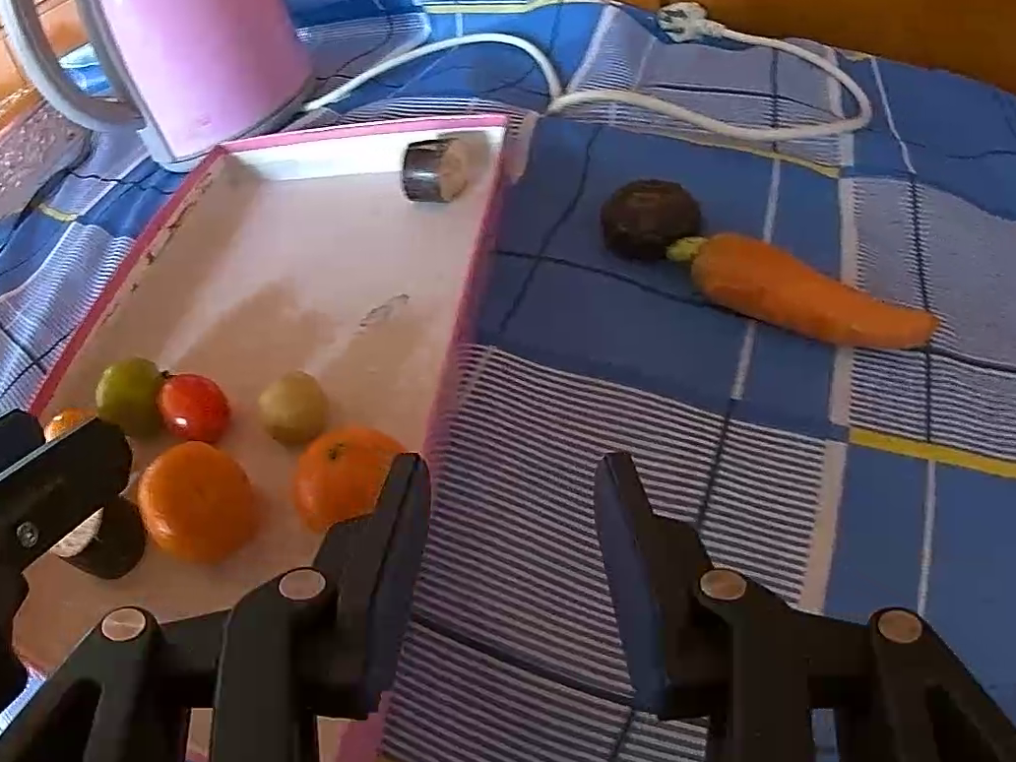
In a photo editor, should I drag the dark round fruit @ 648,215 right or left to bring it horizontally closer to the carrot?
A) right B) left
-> A
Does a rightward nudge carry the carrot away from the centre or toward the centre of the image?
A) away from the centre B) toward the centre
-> A
